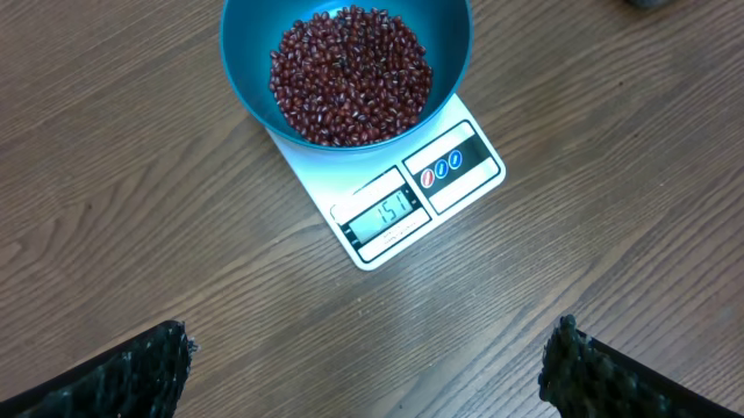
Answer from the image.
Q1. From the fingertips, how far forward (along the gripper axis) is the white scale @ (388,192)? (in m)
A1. 0.219 m in the pointing direction.

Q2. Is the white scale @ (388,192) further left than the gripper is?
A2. No.

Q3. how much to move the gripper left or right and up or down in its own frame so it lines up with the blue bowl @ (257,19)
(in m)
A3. The sideways and vertical offset from the gripper's axis to the blue bowl @ (257,19) is 0.086 m left and 0.077 m up.

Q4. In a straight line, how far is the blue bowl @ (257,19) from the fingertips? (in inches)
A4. The gap is 10.5 in.

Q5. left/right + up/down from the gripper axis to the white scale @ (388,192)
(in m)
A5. Move the gripper 0.013 m right and 0.053 m down.

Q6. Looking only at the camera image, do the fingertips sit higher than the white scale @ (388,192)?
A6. No.

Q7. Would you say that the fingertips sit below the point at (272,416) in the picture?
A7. No.

